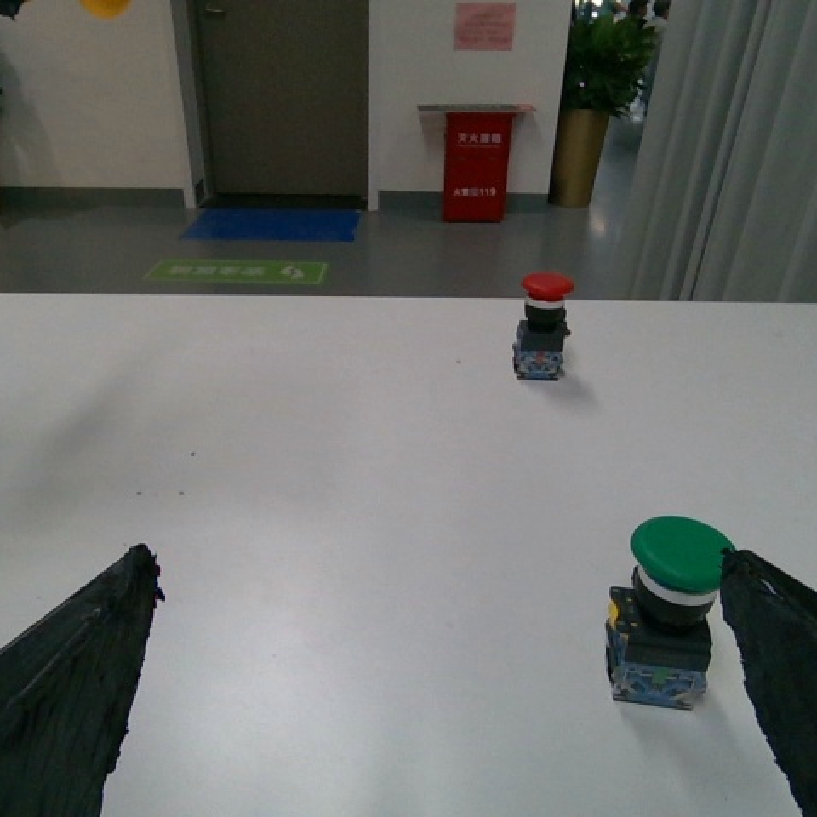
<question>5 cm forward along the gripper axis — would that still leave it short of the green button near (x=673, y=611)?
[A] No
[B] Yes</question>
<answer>[B]</answer>
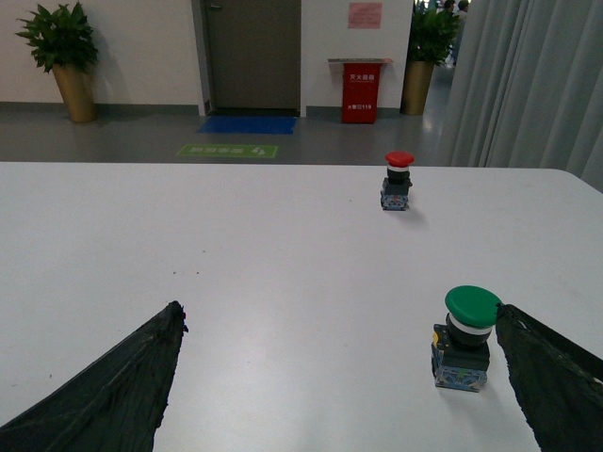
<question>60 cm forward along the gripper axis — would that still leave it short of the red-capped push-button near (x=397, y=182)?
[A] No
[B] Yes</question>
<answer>[A]</answer>
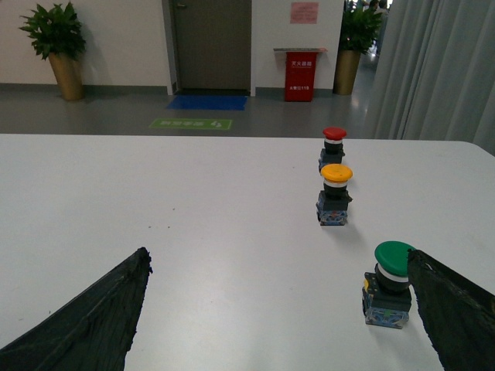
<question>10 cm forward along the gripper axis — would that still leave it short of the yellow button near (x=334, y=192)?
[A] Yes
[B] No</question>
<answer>[A]</answer>
